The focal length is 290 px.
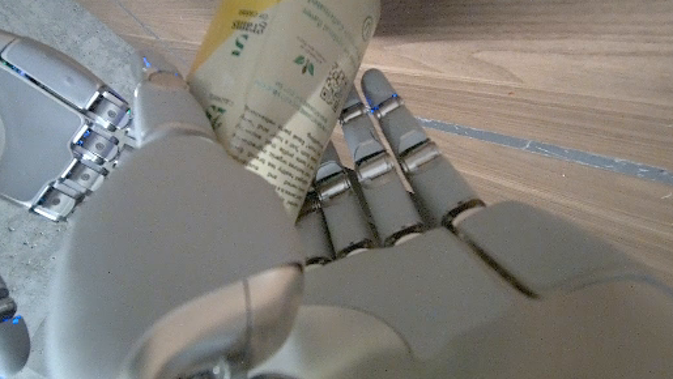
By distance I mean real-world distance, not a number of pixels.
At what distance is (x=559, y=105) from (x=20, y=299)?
40.08 inches

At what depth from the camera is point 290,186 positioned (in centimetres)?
10.7

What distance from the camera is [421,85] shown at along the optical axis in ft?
0.87

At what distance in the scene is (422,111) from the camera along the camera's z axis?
300 millimetres

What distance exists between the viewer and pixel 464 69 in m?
0.22

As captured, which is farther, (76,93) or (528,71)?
(528,71)

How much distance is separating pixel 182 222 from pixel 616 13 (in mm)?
204

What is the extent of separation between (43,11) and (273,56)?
2.414ft

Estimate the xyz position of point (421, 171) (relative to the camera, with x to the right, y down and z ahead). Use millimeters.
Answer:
(30, -6, 108)

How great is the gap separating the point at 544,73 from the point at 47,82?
12.01 inches

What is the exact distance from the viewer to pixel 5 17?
0.48 m

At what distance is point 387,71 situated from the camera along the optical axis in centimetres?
26.7

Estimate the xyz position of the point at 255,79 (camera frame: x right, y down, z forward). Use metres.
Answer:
(-0.027, -0.034, 0.094)

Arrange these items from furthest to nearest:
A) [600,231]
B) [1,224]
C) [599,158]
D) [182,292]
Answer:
1. [1,224]
2. [600,231]
3. [599,158]
4. [182,292]

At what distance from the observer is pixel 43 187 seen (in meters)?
0.16

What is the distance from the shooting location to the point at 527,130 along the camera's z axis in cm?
25.0

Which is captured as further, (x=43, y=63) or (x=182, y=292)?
(x=43, y=63)

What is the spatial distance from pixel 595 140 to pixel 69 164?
0.36 m

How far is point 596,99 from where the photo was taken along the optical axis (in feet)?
0.64

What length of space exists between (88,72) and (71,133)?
3.9 cm

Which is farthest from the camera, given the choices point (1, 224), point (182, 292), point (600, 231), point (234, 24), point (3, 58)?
point (1, 224)

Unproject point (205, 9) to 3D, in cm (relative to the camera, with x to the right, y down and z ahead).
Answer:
(-15.4, -19.4, 32.6)

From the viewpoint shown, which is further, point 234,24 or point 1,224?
point 1,224
